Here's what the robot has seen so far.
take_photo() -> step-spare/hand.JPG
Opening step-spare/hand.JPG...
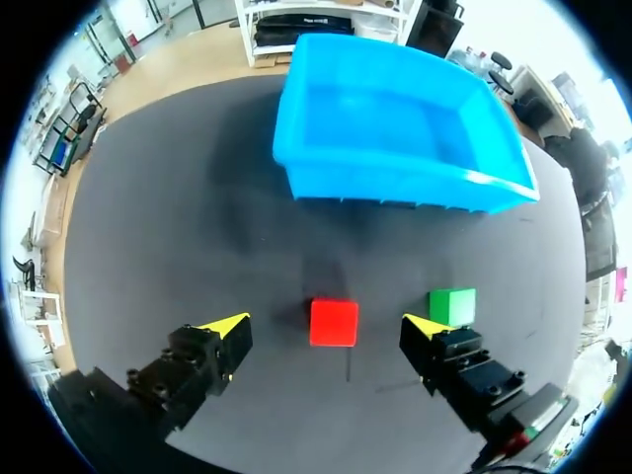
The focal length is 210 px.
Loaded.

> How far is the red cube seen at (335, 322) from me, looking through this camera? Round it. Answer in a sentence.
The red cube seen at (335, 322) appears at a camera distance of 12 centimetres.
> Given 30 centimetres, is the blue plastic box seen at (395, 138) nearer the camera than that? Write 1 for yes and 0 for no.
1
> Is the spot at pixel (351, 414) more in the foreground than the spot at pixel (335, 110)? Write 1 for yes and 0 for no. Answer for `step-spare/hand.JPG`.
1
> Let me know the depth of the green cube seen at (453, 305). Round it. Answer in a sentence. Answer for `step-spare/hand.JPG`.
Looking through the camera, the green cube seen at (453, 305) is about 13 centimetres away.
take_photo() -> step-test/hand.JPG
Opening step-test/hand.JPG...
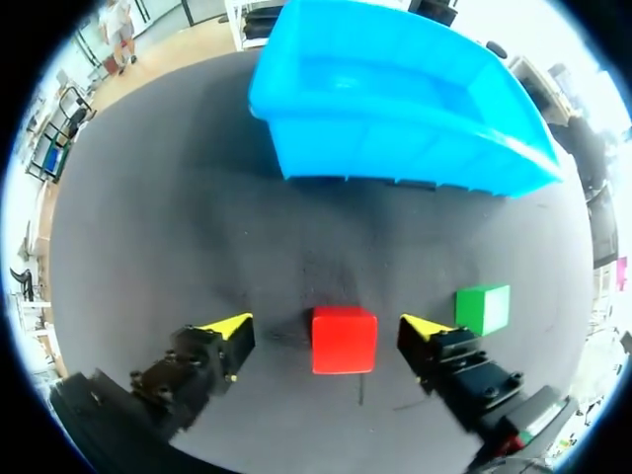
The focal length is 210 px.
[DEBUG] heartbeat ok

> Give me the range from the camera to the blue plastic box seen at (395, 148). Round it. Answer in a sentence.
The camera is separated from the blue plastic box seen at (395, 148) by 9 centimetres.
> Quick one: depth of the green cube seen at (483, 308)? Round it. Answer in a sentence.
The camera sees the green cube seen at (483, 308) at a depth of 9 centimetres.
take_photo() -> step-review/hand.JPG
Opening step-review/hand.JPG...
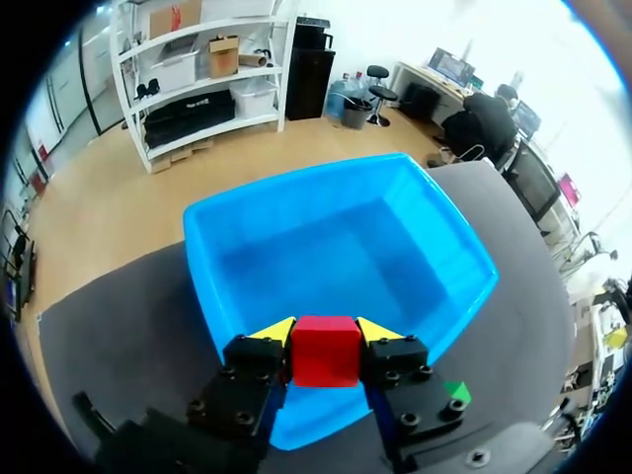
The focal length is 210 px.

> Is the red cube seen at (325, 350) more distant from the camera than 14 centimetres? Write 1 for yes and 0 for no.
0
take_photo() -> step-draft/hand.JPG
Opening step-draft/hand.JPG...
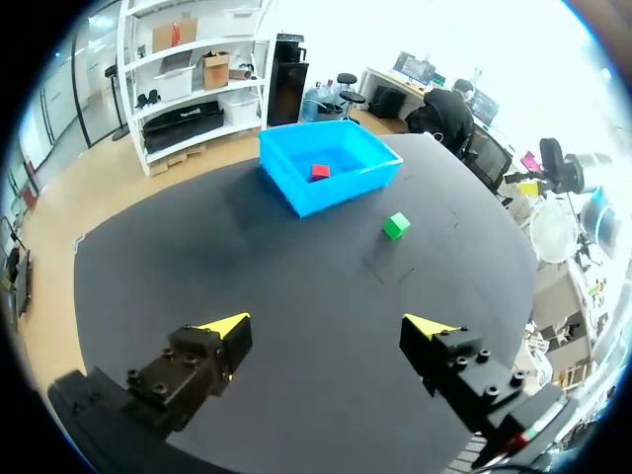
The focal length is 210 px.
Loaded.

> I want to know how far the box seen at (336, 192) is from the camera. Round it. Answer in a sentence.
The camera is separated from the box seen at (336, 192) by 32 centimetres.
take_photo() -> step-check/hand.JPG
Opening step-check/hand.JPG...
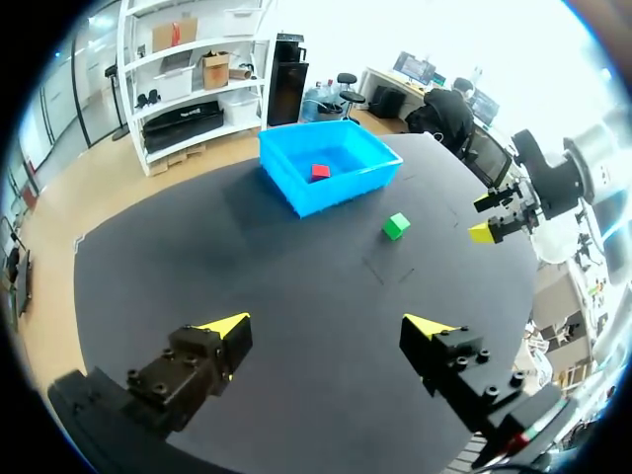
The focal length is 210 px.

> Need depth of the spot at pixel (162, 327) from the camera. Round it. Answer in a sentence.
Measured from the camera, the spot at pixel (162, 327) is 19 centimetres away.
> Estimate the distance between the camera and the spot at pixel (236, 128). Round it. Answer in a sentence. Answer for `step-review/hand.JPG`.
The estimated depth of the spot at pixel (236, 128) from the camera is 141 centimetres.
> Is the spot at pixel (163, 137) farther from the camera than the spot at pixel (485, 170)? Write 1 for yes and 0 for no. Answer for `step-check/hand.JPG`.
0
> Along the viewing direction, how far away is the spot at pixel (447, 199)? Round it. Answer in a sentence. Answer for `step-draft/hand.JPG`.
The distance between the lens and the spot at pixel (447, 199) is 46 centimetres.
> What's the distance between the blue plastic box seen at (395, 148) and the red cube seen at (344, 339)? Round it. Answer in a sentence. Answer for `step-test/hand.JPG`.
A straight line from the blue plastic box seen at (395, 148) to the red cube seen at (344, 339) would be 9 centimetres long.
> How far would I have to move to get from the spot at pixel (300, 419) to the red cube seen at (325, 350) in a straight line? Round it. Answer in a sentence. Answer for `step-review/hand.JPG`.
A string stretched from the spot at pixel (300, 419) to the red cube seen at (325, 350) would measure 8 centimetres.
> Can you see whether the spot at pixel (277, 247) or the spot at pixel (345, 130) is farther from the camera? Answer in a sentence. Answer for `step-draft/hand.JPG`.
Of the spot at pixel (277, 247) and the spot at pixel (345, 130), the one with the larger depth is the spot at pixel (345, 130).
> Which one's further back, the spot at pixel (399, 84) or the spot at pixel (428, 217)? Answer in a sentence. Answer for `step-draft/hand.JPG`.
Seen from the camera, of the spot at pixel (399, 84) and the spot at pixel (428, 217) the further one is the spot at pixel (399, 84).
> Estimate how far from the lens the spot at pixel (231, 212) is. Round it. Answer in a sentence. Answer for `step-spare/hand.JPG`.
The spot at pixel (231, 212) lies at roughly 16 centimetres from the camera.
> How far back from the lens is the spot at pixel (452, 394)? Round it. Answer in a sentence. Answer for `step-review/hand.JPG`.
The spot at pixel (452, 394) lies at roughly 13 centimetres from the camera.
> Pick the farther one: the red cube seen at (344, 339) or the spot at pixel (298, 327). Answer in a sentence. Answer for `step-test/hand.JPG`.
Of the red cube seen at (344, 339) and the spot at pixel (298, 327), the camera is farther from the spot at pixel (298, 327).
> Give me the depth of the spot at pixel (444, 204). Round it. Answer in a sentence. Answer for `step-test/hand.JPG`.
The camera is separated from the spot at pixel (444, 204) by 13 centimetres.
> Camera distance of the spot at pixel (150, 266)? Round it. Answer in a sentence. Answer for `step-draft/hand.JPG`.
The depth at the spot at pixel (150, 266) is 22 centimetres.
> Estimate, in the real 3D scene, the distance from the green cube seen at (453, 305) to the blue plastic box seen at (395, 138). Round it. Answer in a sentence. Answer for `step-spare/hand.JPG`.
The blue plastic box seen at (395, 138) lies at a distance from the green cube seen at (453, 305) of about 16 centimetres.
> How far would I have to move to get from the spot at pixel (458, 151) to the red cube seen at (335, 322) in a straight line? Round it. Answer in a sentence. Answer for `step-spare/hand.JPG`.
As the crow flies, the spot at pixel (458, 151) to the red cube seen at (335, 322) is 22 centimetres.
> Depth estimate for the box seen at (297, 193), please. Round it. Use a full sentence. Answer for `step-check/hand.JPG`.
The distance between the camera and the box seen at (297, 193) comes out to 29 centimetres.
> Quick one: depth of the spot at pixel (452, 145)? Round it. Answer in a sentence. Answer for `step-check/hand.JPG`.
The depth at the spot at pixel (452, 145) is 153 centimetres.
